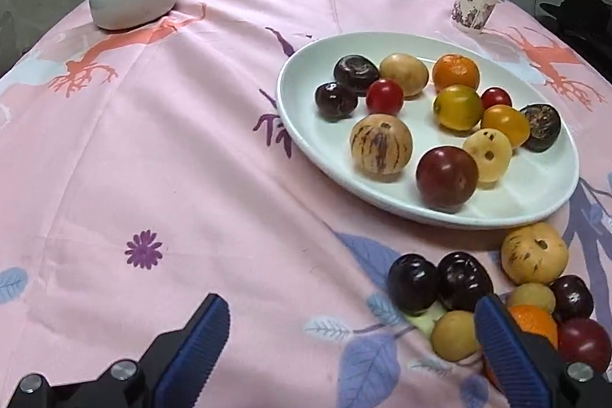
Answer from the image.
Would `dist(the large pale yellow fruit at (535, 254)) > dist(the orange at (453, 69))` evaluate to true, with dist measured from the camera? Answer: no
If an ultrasonic sensor beside the lens pinged both, which echo would return first: the large pale yellow fruit at (535, 254) or the orange at (453, 69)? Answer: the large pale yellow fruit
Would a coin placed midway between the striped pale melon-like fruit at (381, 140) and the large pale yellow fruit at (535, 254) be on the right of the large pale yellow fruit at (535, 254) in the photo? Answer: no
Counting pixel rows from the top of the image, which of the orange at (453, 69) or the large pale yellow fruit at (535, 254) has the lower row index? Answer: the orange
Would shifting the large pale yellow fruit at (535, 254) to the right, in the camera's view, reduce its clearance from the striped pale melon-like fruit at (381, 140)? Answer: no
If the white oval plate at (538, 183) swapped spots with whatever lies at the centre of the frame, would the centre item head left or right? Answer: right
